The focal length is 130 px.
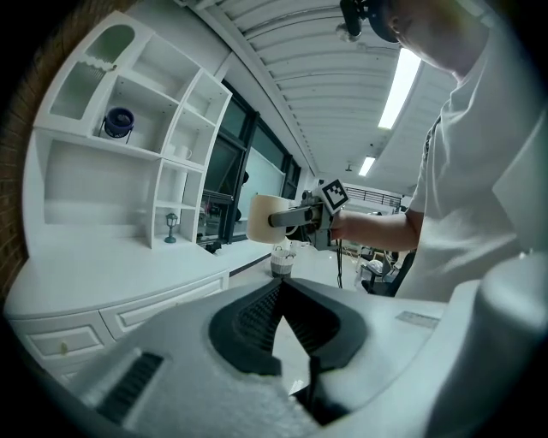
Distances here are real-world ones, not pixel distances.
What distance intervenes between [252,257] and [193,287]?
1.743m

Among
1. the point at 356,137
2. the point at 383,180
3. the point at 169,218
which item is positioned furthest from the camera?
the point at 383,180

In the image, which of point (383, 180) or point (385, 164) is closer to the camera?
point (385, 164)

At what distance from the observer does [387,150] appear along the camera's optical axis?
192.0 cm

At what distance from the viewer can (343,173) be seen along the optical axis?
13.488 ft

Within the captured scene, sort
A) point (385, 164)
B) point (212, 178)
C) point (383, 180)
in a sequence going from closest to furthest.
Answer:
point (212, 178) < point (385, 164) < point (383, 180)

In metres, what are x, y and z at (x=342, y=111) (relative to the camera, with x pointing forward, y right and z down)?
(1.655, 1.106, -1.786)

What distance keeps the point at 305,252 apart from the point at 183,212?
3134mm

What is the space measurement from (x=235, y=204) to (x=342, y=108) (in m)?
2.349

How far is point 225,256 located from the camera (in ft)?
5.139

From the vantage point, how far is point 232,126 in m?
1.615

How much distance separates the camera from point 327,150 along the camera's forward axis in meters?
3.089

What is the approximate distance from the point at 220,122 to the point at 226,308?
3.517ft

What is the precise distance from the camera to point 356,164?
10.981 feet

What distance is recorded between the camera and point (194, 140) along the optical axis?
0.847 m

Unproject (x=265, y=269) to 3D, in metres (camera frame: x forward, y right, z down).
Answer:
(2.192, -0.176, 0.918)

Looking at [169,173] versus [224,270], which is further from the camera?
[169,173]

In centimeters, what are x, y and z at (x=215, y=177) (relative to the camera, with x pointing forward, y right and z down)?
(164.4, -83.3, -56.2)

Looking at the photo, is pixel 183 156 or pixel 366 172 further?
pixel 366 172

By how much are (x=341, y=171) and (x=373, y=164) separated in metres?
1.464

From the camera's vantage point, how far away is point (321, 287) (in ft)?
0.290

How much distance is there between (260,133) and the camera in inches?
86.92

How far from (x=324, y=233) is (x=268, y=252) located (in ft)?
8.422
